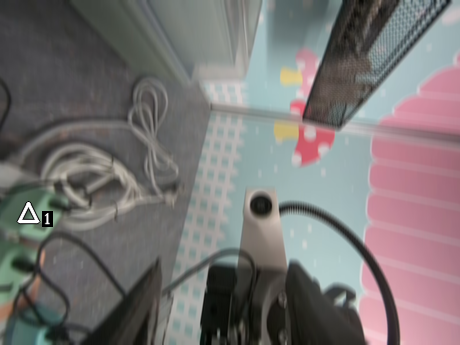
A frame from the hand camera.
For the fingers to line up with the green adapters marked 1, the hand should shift 0.174 metres to the left.
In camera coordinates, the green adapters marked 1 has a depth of 0.172 metres.
